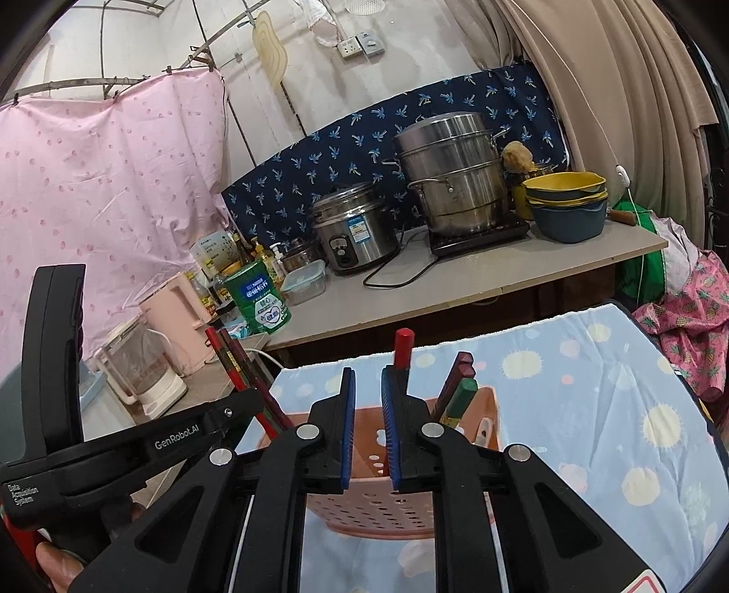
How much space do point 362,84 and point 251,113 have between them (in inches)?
20.90

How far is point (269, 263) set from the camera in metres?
1.04

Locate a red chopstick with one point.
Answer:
(403,349)

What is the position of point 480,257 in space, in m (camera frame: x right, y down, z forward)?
(0.290, -0.127, 0.676)

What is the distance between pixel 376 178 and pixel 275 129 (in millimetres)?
540

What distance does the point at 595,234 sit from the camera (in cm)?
51.7

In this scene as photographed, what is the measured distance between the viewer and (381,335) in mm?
653

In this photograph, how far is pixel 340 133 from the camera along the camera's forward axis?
3.041 feet

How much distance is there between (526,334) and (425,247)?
53.8 centimetres

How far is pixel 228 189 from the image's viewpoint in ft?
3.65

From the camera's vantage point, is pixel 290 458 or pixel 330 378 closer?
pixel 290 458

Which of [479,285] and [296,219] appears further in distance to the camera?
[296,219]

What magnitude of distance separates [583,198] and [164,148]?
1380mm

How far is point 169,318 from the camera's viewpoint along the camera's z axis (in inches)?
23.43

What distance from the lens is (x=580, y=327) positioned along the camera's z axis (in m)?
0.36

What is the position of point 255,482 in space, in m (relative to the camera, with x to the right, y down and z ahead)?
(-0.030, 0.048, 0.062)

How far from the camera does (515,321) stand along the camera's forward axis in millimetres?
667

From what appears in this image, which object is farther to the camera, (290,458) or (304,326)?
(304,326)
